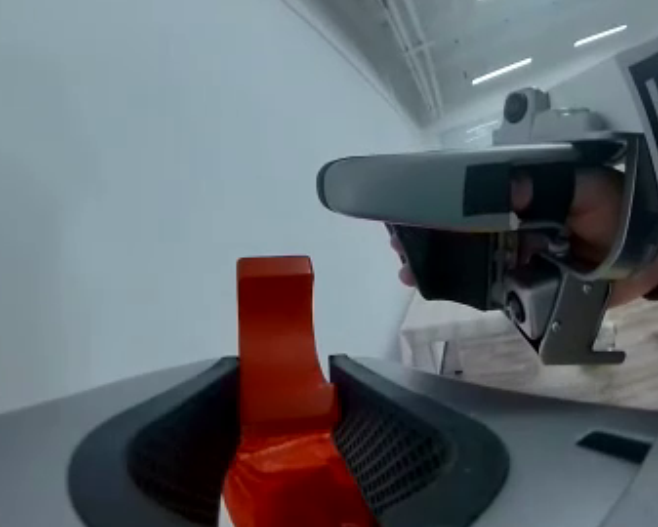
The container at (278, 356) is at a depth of 0.4 feet.
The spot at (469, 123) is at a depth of 17.8 feet.
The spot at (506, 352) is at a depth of 6.5 feet.
